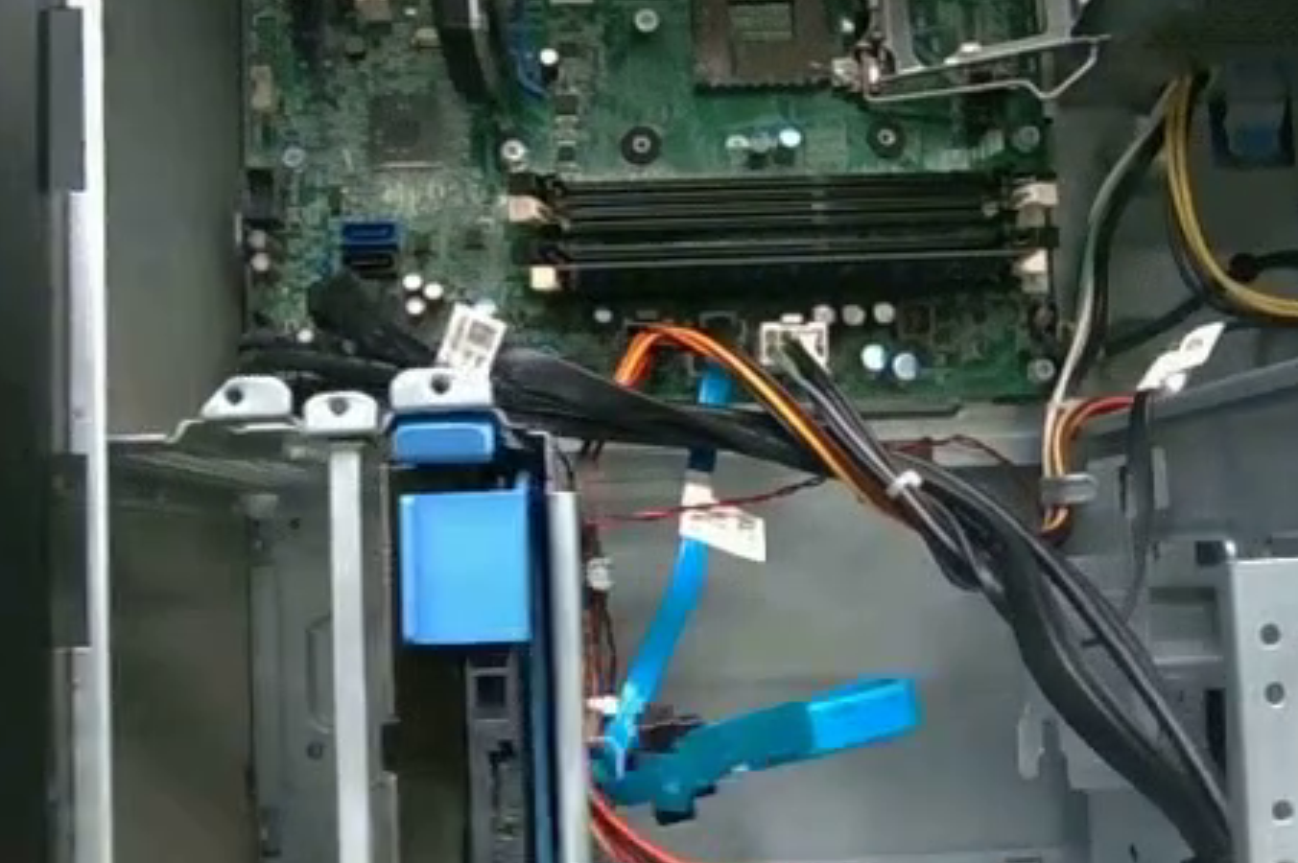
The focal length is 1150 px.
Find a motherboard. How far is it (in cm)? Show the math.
Location: (579, 27)
Opposite edges: (246, 94), (1037, 94)
Span in pixels = 1037 - 246 = 791 px
Actual span ~ 23.9 cm
Depth = focal length * actual span / span in pixels = 1150 * 23.9 / 791 = 34.7 cm
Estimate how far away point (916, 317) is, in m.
0.34
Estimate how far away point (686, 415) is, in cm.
28.1
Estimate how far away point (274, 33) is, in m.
0.35
